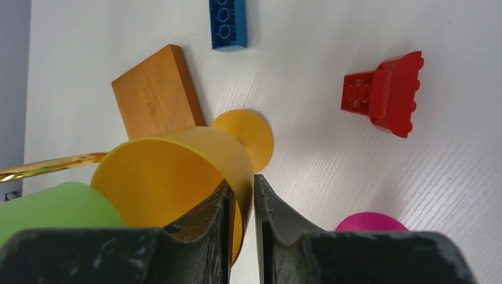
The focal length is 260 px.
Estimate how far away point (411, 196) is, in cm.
22.3
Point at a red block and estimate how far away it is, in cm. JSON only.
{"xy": [379, 90], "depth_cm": 17.7}
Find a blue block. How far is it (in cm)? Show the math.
Location: (229, 16)
Edge pixels: (211, 26), (246, 24)
Span in the image = √((246 - 211)² + (26 - 24)²) = 35 px
Real span ≈ 3.6 cm
Depth = focal length × real span / span in the image = 260 × 3.6 / 35 = 26.7 cm
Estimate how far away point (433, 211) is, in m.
0.217
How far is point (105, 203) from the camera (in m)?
0.140
